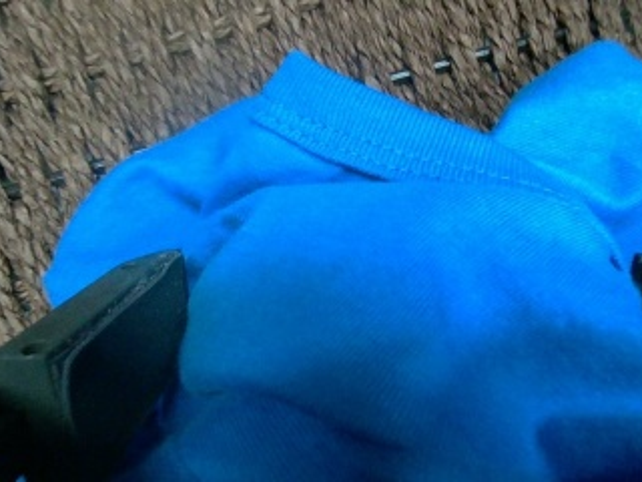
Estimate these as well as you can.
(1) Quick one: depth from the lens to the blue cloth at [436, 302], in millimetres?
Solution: The camera is 80 mm from the blue cloth at [436, 302].
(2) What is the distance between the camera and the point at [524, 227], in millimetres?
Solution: Maybe 82 mm.
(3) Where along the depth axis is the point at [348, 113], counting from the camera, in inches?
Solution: Roughly 3.7 in.
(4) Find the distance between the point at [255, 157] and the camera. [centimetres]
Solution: Its depth is about 9.7 cm.
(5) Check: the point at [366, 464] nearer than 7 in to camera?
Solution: Yes
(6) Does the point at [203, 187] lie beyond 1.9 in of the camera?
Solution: Yes
